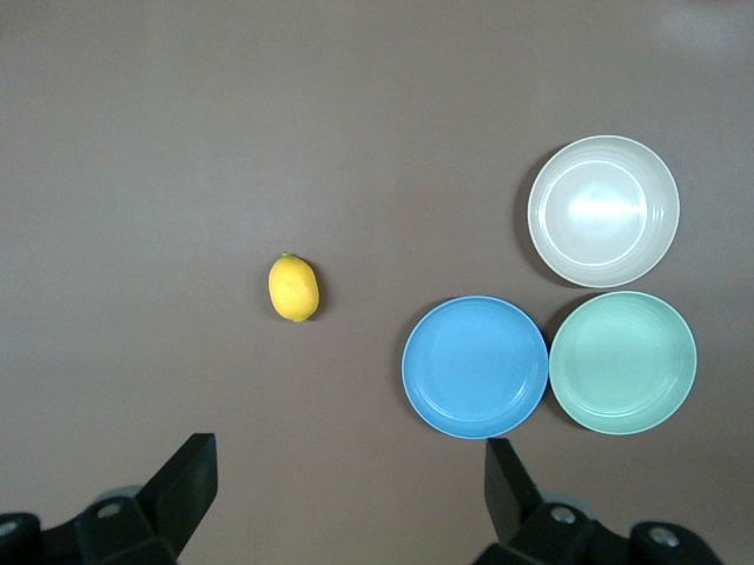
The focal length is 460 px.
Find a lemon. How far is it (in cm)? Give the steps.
Location: (295, 291)
Edge pixels: (293, 256), (293, 320)
Size in the image = 320 − 256 = 64 px
Real size ≈ 8.2 cm
Distance from the camera = focal length × real size / size in the image = 460 × 8.2 / 64 = 58.9 cm
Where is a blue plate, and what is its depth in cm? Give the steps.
Location: (475, 353)
Edge pixels: (402, 367), (547, 367)
Size in the image = 547 − 402 = 145 px
Real size ≈ 19.5 cm
Distance from the camera = focal length × real size / size in the image = 460 × 19.5 / 145 = 61.9 cm
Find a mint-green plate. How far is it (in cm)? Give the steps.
Location: (624, 350)
Edge pixels: (549, 362), (695, 362)
Size in the image = 695 − 549 = 146 px
Real size ≈ 19.6 cm
Distance from the camera = focal length × real size / size in the image = 460 × 19.6 / 146 = 61.8 cm
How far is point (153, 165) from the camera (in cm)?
62.9
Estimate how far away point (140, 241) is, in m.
0.639
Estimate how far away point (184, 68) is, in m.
0.617
